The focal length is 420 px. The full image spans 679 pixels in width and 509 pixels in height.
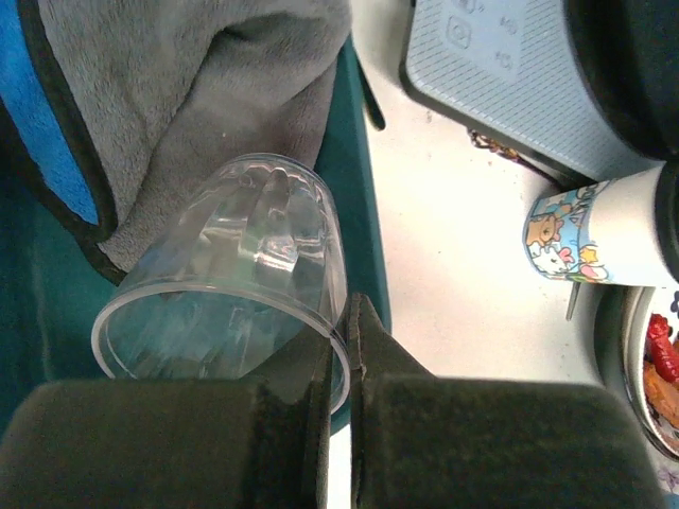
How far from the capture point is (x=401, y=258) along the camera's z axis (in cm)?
28.3

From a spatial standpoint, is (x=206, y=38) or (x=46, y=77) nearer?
(x=46, y=77)

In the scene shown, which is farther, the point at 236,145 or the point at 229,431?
the point at 236,145

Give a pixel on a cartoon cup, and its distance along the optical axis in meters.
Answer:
(594, 239), 0.278 meters

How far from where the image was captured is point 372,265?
0.20 metres

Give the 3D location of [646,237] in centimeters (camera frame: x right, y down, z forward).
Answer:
(18.1, -1.2, 24.5)

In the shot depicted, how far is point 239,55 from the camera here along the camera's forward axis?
187mm

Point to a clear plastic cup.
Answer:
(228,286)

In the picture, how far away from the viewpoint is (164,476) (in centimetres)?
3.0

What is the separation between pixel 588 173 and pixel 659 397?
18.7 centimetres

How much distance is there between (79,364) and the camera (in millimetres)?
195

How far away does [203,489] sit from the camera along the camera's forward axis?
1.14 inches

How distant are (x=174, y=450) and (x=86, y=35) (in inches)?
7.17

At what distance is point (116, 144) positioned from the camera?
0.570ft

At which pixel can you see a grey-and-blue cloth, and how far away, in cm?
(191, 95), 19.2 cm

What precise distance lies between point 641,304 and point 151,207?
0.34m

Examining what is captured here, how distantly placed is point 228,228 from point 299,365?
56mm

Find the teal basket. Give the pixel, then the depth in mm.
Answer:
(358, 180), 203 mm

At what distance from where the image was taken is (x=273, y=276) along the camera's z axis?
11.5cm

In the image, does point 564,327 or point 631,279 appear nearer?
point 631,279

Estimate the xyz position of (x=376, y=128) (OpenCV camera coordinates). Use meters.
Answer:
(0.023, -0.087, 0.281)
